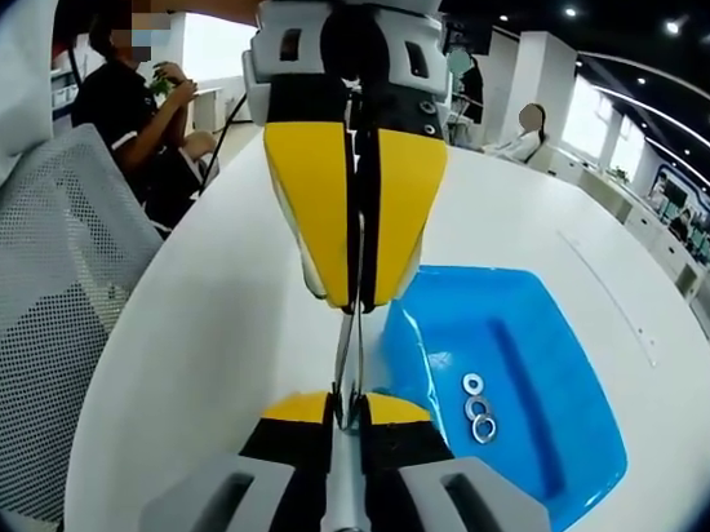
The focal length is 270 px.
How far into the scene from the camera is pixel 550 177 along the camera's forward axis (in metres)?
0.76

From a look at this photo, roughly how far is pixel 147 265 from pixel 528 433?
360 millimetres

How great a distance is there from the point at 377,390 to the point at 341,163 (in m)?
0.13

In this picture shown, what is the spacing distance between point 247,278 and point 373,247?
159mm

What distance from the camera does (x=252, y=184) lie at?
356 mm

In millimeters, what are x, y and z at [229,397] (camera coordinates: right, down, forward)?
(-74, 77, 135)

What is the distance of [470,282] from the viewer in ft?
0.56

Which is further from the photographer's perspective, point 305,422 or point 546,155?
point 546,155

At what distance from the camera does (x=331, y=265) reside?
8.2 cm

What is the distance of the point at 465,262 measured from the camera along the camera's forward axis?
271 millimetres

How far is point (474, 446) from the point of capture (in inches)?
4.88

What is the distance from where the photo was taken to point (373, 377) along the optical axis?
0.526 ft

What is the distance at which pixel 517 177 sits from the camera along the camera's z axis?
0.61 meters

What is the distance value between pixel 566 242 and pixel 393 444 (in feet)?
1.53

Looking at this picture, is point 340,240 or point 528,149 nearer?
point 340,240

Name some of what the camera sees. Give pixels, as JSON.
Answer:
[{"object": "tweezers", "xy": [350, 329]}]

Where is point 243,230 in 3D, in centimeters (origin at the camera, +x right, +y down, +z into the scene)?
(-11.6, -3.7, 26.5)

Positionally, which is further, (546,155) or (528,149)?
(546,155)
